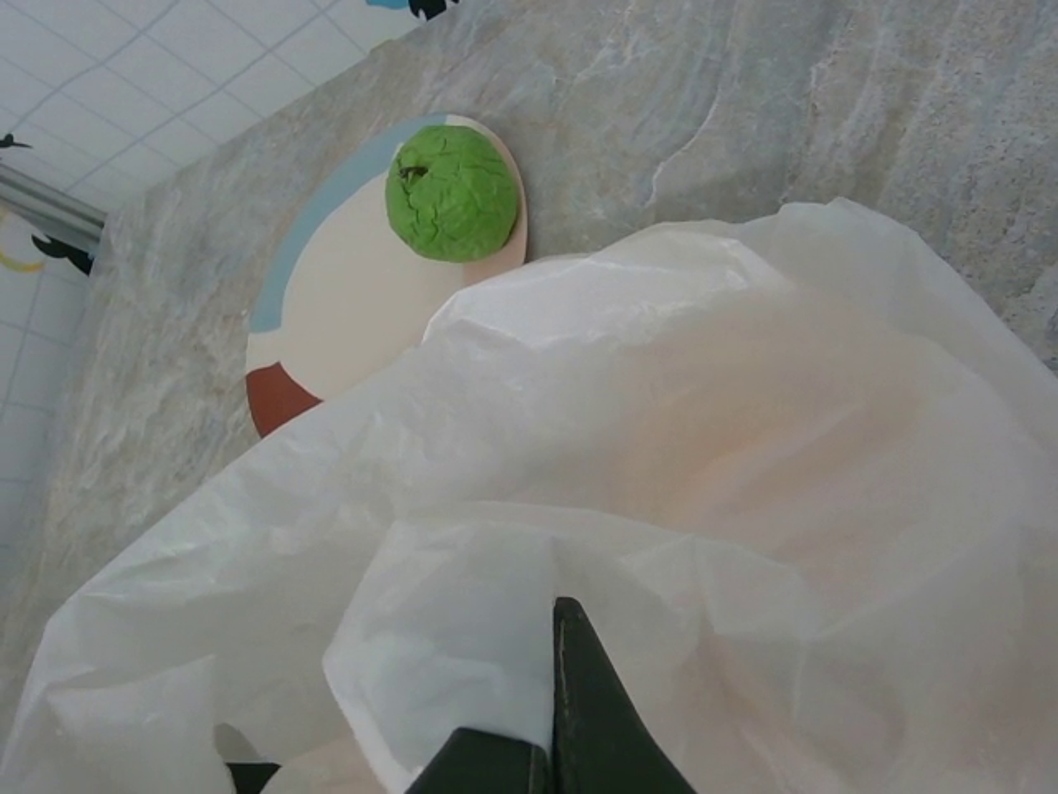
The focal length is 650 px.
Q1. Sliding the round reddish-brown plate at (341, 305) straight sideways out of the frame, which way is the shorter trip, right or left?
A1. left

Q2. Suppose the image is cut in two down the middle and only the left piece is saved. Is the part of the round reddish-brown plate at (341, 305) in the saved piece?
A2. yes

